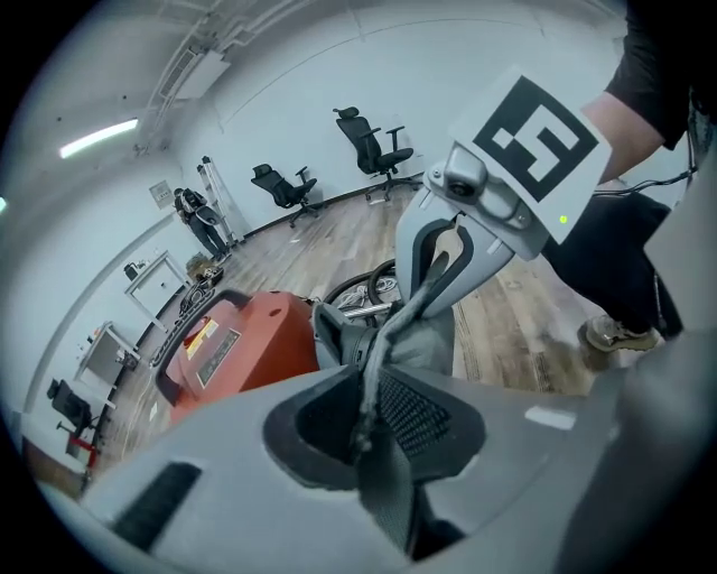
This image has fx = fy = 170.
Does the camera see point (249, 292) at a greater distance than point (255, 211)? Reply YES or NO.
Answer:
NO
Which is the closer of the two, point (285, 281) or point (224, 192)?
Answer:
point (285, 281)
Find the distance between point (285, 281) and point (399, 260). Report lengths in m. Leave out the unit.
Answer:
1.19
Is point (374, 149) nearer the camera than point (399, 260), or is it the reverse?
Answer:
point (399, 260)
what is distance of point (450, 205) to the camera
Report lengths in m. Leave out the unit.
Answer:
0.12
